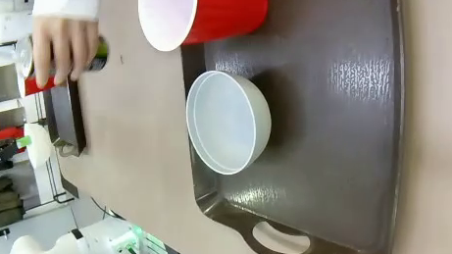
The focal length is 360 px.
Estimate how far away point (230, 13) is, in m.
0.311
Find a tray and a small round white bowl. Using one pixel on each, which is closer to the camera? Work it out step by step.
Tray: at (325, 60), depth ~ 32.0 cm
Small round white bowl: at (228, 116), depth ~ 42.2 cm
Compare the depths: 32.0 < 42.2
Closer to the camera: tray
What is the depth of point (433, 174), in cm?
26.8
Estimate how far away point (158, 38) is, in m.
0.330
